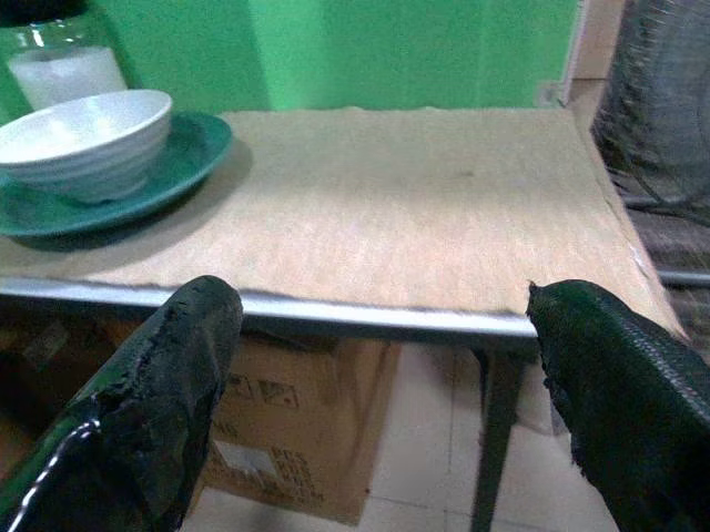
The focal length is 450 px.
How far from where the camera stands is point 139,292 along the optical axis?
0.303 m

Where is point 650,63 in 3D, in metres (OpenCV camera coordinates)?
(0.433, -0.289, 0.658)

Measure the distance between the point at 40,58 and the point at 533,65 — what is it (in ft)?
1.606

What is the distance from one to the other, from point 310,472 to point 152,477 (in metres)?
0.721

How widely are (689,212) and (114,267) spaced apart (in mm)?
857

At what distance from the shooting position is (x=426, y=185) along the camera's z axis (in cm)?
37.0

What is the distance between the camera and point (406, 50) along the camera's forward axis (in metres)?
0.468

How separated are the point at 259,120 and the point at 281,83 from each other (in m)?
0.051

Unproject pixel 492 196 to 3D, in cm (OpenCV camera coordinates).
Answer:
(10.8, -5.1, 35.2)

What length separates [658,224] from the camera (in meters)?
0.742

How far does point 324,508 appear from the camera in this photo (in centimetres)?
79.1

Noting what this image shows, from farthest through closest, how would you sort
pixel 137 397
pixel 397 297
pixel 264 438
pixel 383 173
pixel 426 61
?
1. pixel 264 438
2. pixel 426 61
3. pixel 383 173
4. pixel 397 297
5. pixel 137 397

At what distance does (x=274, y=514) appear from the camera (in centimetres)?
83.9

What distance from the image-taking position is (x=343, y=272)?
0.977 ft

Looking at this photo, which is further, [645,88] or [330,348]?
[645,88]

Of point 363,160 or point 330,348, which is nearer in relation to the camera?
point 363,160

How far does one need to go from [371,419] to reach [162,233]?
0.571 metres

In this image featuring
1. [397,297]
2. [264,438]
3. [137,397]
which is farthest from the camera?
[264,438]

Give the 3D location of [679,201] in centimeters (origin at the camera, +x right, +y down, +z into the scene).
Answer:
(54.6, -10.2, 75.4)

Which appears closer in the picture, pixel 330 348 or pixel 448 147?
pixel 448 147

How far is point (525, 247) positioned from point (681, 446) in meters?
0.255

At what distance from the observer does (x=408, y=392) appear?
973 millimetres

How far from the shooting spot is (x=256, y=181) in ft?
1.311
